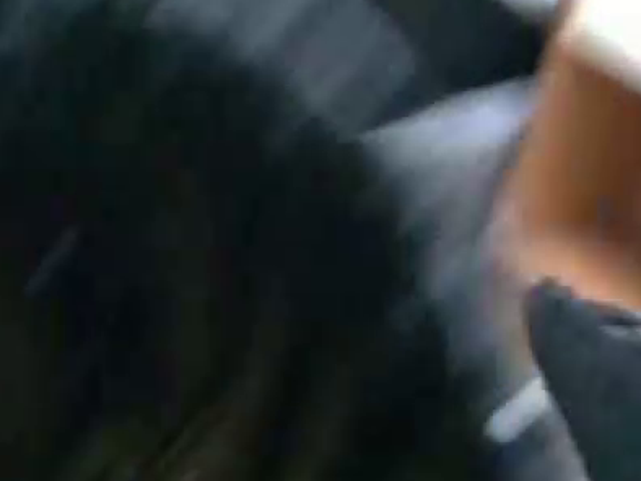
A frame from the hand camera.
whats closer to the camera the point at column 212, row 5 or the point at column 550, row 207 the point at column 212, row 5
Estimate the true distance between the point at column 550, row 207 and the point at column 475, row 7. 25.2 centimeters
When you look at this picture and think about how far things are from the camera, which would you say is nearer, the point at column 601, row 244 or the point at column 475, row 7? the point at column 475, row 7
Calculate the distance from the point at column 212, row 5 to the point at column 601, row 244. 90.2 centimeters
